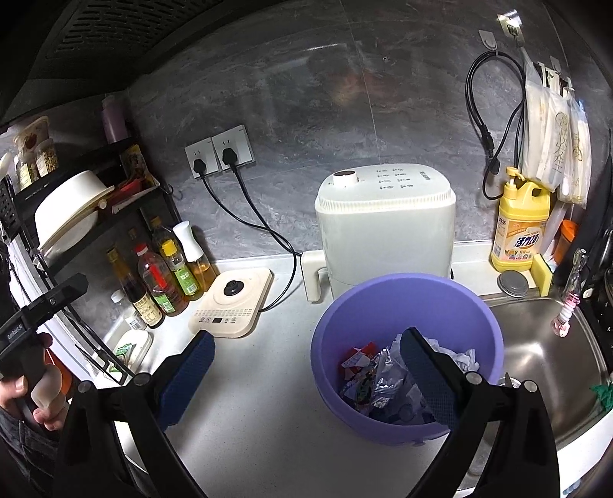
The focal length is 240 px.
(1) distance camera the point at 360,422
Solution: 14.9 cm.
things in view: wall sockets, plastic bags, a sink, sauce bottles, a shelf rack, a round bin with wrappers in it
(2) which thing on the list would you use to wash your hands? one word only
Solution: sink
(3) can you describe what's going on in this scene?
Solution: it's a kitchen counter against a dark grey marbled wall, with a bin full of crumpled wrappers held between the gripper's two black jaws. behind it there's a big white appliance, with sauce bottles and a shelf rack to the left and a metal sink to the right. a hand holding a black device also shows at the left edge.
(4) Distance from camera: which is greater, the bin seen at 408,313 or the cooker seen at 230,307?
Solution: The cooker.
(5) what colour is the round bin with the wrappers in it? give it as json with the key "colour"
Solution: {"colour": "purple"}
